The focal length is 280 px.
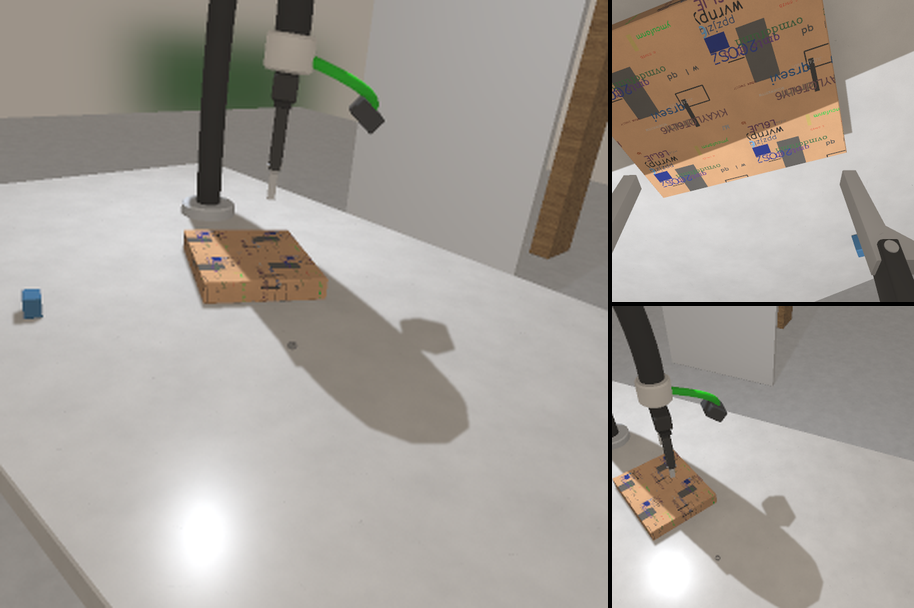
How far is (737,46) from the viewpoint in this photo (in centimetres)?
18.7

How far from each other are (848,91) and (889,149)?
88mm

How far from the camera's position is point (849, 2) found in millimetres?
200

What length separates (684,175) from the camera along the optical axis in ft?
0.865

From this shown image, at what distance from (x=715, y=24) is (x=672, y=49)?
1.37 inches

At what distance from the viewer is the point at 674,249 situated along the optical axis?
0.400 metres

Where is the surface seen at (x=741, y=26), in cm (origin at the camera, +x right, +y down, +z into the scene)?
(-1.4, -8.1, 17.9)

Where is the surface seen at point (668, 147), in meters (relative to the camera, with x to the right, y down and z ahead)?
(-0.083, -0.003, 0.241)

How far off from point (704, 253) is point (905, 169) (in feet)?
0.966

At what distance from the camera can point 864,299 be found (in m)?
2.056

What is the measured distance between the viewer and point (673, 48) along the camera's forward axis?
0.186 m

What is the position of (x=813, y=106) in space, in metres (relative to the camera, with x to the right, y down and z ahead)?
(0.040, -0.035, 0.220)

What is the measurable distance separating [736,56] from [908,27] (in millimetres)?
133

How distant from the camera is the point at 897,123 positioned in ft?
0.886

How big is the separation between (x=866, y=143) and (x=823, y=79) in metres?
0.110

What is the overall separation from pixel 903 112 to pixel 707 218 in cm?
25.4

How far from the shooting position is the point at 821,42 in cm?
18.8

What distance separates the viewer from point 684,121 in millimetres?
224
